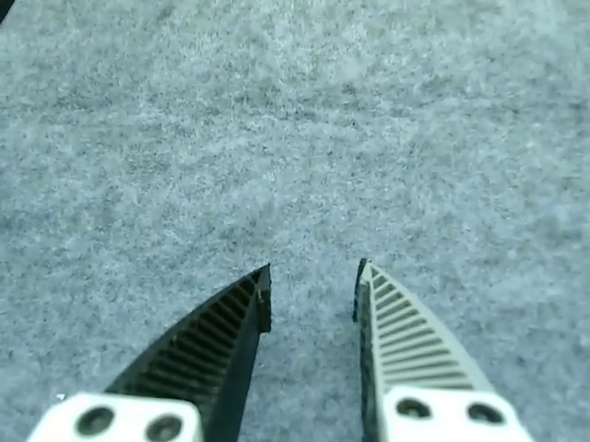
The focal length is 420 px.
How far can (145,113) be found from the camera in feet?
0.502

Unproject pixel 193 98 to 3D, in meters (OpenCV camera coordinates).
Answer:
(-0.037, -0.045, 0.151)

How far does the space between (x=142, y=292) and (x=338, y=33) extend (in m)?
0.114

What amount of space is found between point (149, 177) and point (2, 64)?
0.079 metres

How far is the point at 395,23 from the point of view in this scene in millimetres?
145

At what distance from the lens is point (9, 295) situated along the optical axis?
0.494 feet

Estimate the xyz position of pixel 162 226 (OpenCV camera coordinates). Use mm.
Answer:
(-46, 2, 146)

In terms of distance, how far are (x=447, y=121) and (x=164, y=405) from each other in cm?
11.9

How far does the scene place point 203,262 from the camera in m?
0.143

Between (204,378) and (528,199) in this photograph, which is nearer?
(204,378)

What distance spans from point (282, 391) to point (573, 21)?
0.513 ft

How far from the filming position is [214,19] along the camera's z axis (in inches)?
6.07

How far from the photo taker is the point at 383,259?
0.136 m

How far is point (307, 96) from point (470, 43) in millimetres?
58

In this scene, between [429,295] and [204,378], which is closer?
[204,378]

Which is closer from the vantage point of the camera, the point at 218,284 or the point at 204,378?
the point at 204,378

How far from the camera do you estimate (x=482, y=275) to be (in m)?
0.132

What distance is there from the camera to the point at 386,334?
0.097 metres

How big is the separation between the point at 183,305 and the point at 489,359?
0.100 meters

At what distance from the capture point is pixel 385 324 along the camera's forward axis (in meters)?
0.100

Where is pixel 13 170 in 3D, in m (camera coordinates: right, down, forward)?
(-0.105, -0.019, 0.156)
